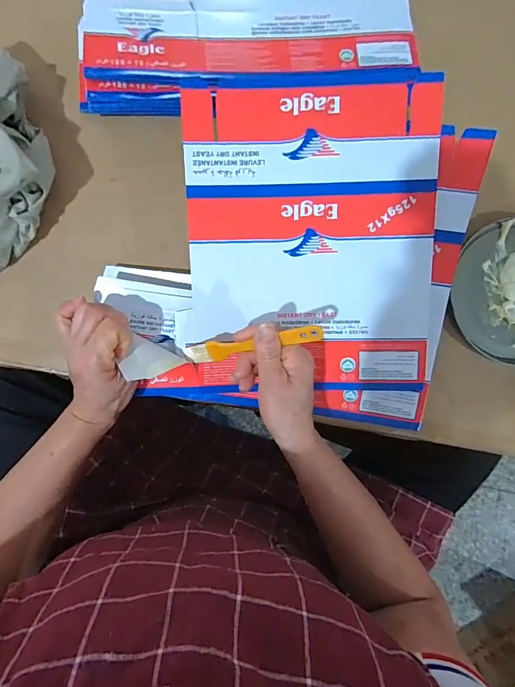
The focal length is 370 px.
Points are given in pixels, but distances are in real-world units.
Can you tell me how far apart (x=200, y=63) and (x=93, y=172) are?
159 mm

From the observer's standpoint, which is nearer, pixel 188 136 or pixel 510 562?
pixel 188 136

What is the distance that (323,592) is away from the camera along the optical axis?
0.234 m

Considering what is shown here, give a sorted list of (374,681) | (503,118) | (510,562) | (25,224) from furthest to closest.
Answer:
(510,562) > (503,118) > (25,224) > (374,681)

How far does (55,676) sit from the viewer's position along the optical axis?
0.168m

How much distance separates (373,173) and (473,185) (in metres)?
0.094

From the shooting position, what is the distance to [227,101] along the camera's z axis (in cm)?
33.9

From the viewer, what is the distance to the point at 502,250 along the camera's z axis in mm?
437

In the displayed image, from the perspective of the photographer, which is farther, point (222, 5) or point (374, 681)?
point (222, 5)

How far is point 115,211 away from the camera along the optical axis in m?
0.420

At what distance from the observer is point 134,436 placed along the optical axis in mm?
480

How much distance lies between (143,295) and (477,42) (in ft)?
2.137

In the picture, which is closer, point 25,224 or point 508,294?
point 25,224

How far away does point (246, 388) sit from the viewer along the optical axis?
35.1cm

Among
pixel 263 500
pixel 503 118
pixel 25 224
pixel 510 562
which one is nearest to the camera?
pixel 25 224

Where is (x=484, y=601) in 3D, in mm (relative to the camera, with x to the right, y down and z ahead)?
(709, 807, 1171)

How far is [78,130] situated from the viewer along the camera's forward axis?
406 mm

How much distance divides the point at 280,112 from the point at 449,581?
1404mm

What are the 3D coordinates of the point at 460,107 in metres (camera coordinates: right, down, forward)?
(0.334, -0.389, 0.617)

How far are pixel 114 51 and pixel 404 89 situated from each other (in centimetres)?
28.6

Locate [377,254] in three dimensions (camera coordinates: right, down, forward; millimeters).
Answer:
(118, -87, 365)

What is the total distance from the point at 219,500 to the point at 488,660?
114.4cm

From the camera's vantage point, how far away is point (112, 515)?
0.417m
